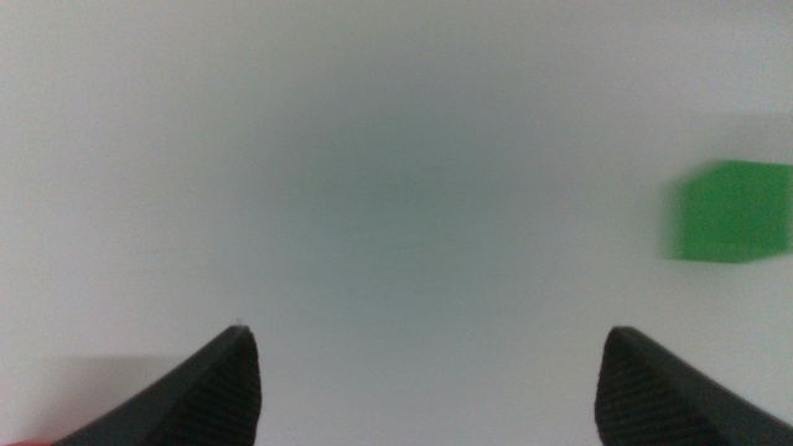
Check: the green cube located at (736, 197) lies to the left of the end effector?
no
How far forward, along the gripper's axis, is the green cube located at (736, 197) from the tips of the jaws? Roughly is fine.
0.20 meters
